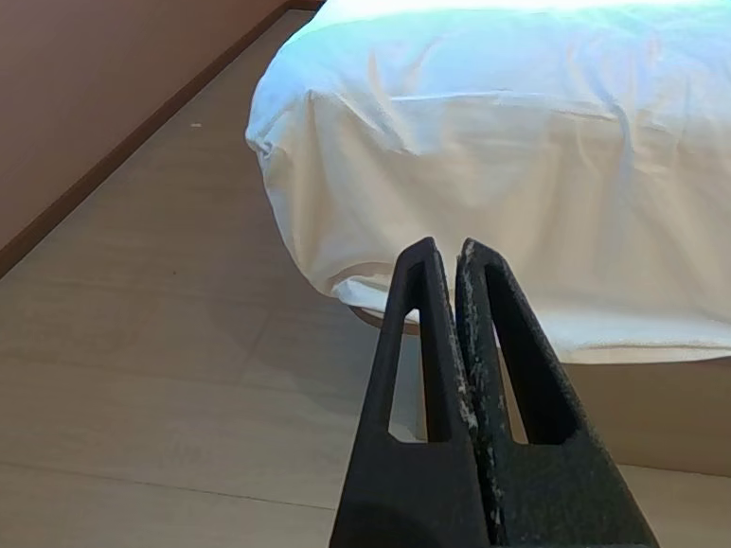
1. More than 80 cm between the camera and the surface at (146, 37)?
yes
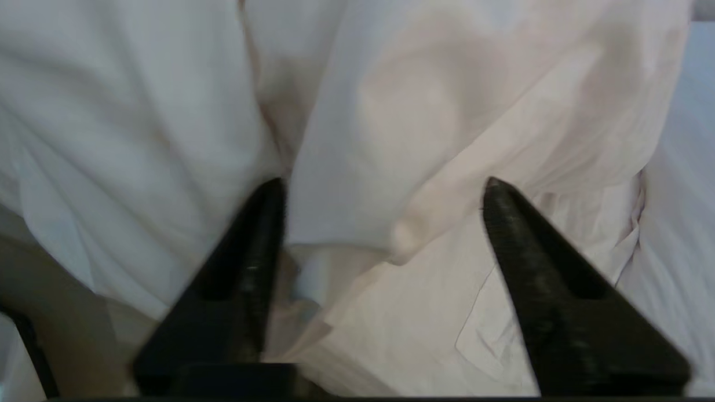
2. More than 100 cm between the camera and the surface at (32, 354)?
no
